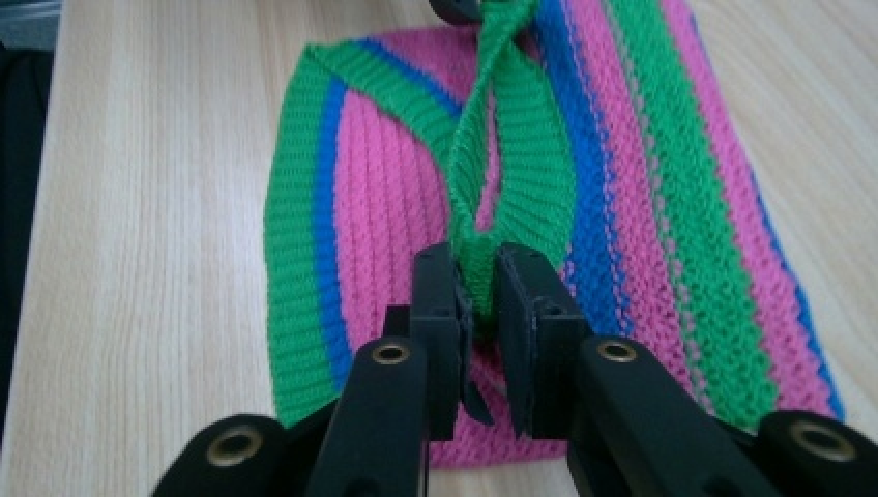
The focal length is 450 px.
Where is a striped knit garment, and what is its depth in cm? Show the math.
Location: (529, 129)
Endpoints: (266, 214), (765, 214)
Apparent size = 765 − 266 = 499 px
Real size ≈ 16.9 cm
Depth = focal length × real size ÷ apparent size = 450 × 16.9 ÷ 499 = 15.2 cm
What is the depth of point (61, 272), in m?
0.149
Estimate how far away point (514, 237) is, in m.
0.134
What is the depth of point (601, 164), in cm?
14.6
